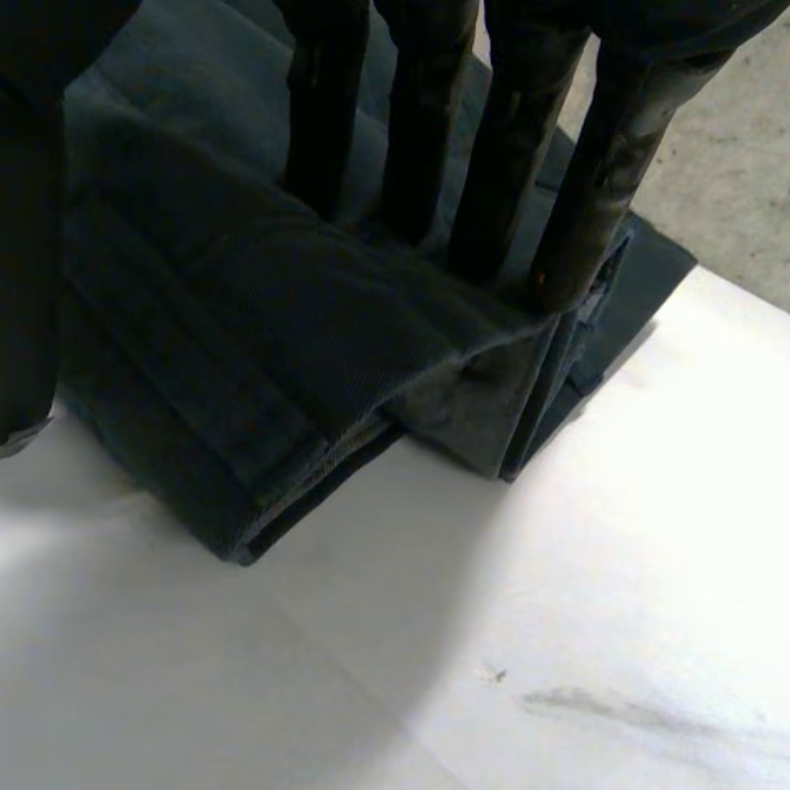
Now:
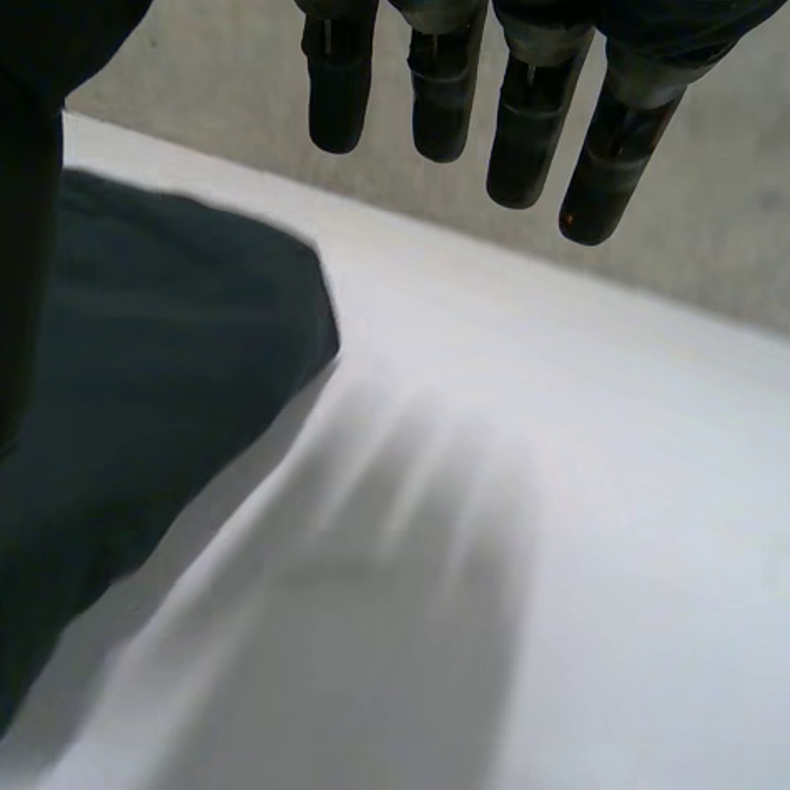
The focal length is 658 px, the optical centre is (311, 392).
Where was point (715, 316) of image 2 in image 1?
out of view
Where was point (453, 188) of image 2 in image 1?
[696, 201]
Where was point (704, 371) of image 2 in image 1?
out of view
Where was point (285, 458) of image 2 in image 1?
[522, 483]
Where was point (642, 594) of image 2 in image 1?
out of view
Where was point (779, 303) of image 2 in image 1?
out of view
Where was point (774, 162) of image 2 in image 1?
out of view
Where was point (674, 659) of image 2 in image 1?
out of view
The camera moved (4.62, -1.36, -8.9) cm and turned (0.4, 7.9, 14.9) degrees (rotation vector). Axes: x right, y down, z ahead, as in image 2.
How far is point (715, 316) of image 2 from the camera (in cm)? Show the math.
In image 1: out of view, so can't triangulate
Depth by eye ≈ 59.9 cm
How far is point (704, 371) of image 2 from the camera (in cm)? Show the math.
In image 1: out of view, so can't triangulate
Depth by eye ≈ 45.7 cm
